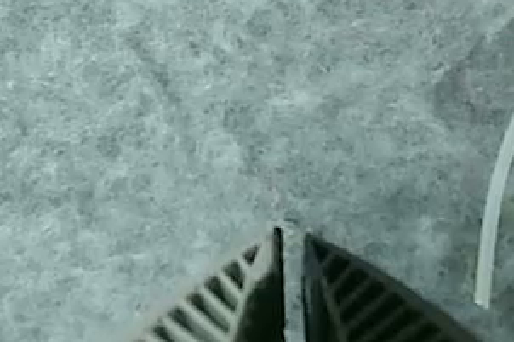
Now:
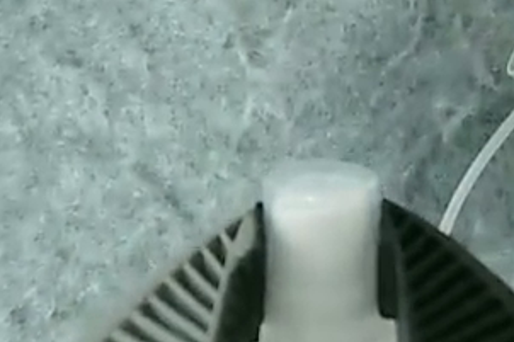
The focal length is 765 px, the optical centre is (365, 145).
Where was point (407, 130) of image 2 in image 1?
[446, 28]
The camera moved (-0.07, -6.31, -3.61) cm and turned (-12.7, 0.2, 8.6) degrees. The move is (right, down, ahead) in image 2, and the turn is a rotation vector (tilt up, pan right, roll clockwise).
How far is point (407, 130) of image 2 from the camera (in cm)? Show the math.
In image 1: (446, 28)
Lens distortion: small
Corrected for the turn = (446, 28) rotated by (12.7, -0.2, -8.6) degrees = (415, -166)
Shift in y = -166 - 130 = -296 px
Pixels from centre = -166 - 145 = -311 px
Depth = (focal length * move down - pixels from centre * move ahead) / shift = (765 * (-6.31) - (-311) * (-3.61)) / (-296) = (-4827.15 - 1122.71) / (-296) = -5949.86 / (-296) = 20.1 cm
